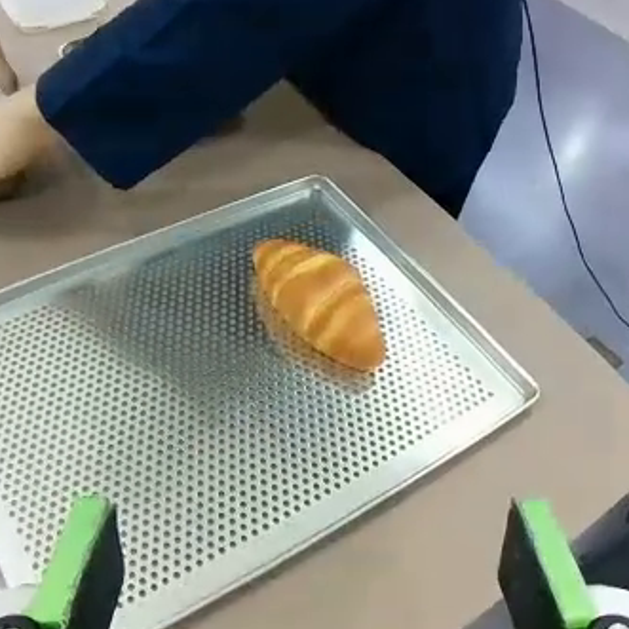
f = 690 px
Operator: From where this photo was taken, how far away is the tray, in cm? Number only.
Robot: 47.2
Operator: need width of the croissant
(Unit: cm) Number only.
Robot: 6.5
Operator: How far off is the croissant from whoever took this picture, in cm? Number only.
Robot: 50.6
